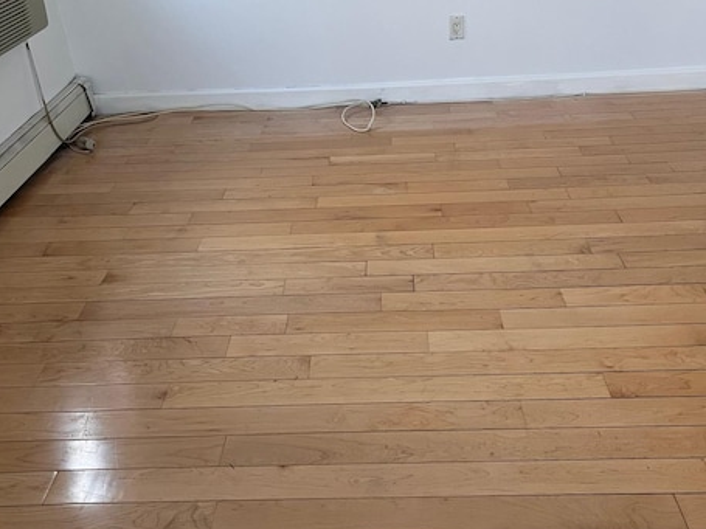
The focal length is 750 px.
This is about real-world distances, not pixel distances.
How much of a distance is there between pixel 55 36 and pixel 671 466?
311 centimetres

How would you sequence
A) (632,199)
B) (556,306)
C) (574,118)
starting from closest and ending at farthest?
(556,306) < (632,199) < (574,118)

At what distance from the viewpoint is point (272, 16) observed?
3.50m

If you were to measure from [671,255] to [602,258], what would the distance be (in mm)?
210

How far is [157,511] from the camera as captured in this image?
5.21 ft

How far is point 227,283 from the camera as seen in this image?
2345 mm

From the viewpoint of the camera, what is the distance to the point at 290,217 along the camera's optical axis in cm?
270

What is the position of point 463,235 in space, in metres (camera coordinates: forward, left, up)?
(2.52, -0.37, 0.10)

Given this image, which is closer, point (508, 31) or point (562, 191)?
point (562, 191)

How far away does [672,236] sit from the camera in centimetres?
242

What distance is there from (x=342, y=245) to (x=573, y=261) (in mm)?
740

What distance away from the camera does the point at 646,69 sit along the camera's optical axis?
3.56 m

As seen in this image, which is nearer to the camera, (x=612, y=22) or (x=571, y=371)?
(x=571, y=371)

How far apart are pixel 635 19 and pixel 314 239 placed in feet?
6.51

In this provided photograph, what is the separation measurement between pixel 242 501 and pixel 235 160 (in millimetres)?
1875

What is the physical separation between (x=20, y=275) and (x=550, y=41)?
2.50 m

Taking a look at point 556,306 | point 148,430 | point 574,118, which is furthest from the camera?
point 574,118

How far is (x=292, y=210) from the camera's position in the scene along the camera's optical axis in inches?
109

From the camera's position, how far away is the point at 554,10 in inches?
135

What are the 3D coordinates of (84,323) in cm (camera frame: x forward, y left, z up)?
(220, 78, -17)

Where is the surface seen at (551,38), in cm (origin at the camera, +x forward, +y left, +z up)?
(350, -93, 106)

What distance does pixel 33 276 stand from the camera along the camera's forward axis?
2.46 metres

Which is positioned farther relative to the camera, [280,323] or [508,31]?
[508,31]
